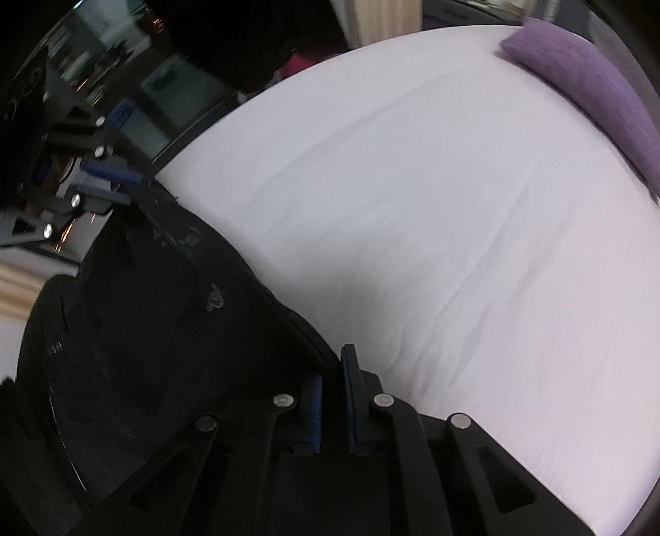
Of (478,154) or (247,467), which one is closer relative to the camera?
(247,467)

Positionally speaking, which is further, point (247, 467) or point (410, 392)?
point (410, 392)

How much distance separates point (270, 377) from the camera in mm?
129

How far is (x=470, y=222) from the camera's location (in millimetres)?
137

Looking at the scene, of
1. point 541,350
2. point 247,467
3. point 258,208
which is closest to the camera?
point 247,467

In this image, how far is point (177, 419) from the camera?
0.13 m

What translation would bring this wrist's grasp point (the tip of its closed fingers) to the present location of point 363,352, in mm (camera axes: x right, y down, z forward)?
(16, -1, 3)

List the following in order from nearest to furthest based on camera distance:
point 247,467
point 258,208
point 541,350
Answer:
point 247,467, point 541,350, point 258,208

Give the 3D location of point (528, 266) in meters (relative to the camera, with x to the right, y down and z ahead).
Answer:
(0.124, -0.012, 0.125)

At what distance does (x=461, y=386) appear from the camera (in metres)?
0.12

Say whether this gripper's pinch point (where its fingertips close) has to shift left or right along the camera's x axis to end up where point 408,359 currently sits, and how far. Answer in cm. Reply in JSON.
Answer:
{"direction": "right", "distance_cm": 4.0}

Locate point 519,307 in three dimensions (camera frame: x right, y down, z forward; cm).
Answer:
(11.2, 1.3, 12.1)

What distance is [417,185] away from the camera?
14.7cm

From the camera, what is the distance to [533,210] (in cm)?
13.0

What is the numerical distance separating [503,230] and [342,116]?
145 millimetres

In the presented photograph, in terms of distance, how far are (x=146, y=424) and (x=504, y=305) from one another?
0.822 feet

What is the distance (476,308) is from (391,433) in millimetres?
94

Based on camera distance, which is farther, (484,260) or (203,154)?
(203,154)

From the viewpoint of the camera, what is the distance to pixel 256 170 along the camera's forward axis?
169 millimetres

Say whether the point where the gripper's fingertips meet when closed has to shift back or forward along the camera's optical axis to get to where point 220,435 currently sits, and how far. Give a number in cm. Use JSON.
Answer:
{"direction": "back", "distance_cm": 6.5}

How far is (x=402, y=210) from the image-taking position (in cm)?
14.5

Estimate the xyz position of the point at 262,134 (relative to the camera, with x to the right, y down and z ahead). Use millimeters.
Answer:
(-56, -123, 177)

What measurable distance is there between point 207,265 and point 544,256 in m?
0.22

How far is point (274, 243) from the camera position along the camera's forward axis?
0.503 ft

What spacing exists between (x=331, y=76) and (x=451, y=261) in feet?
0.67

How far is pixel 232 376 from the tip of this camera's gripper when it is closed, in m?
0.06
